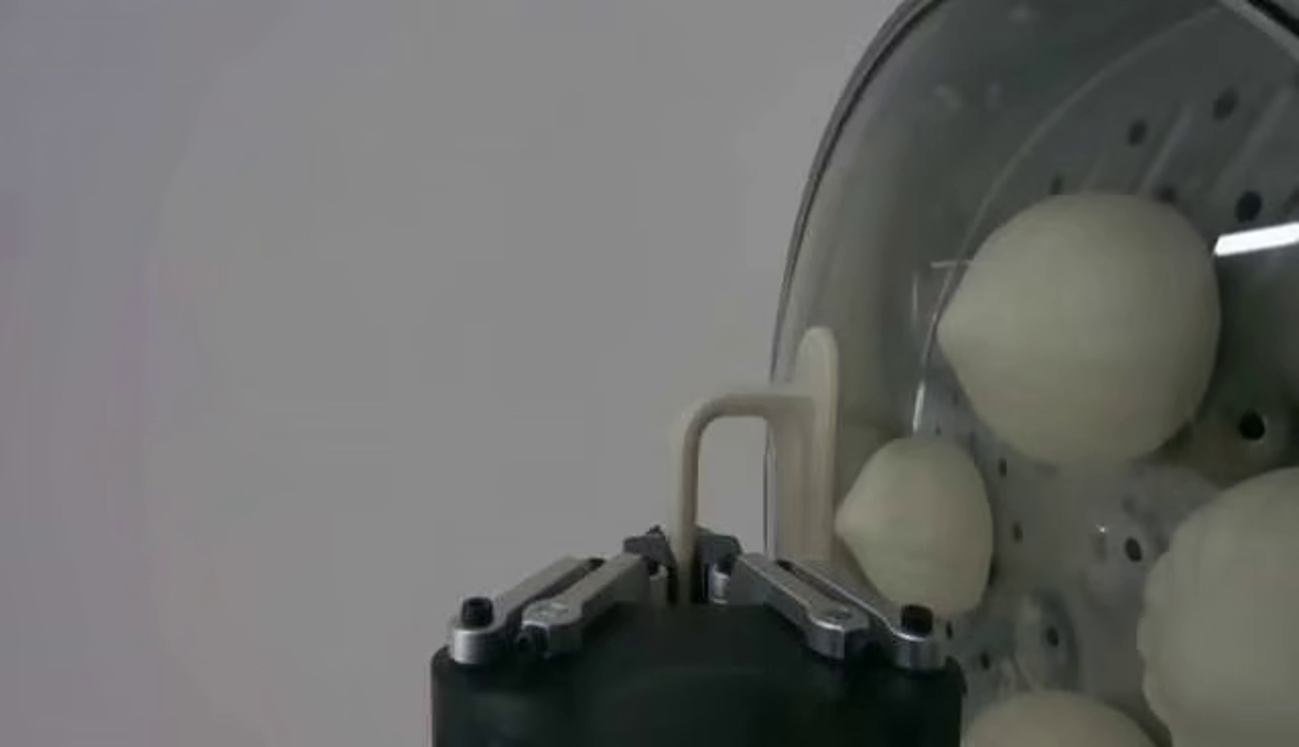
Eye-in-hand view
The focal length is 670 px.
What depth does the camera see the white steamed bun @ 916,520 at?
10.4 in
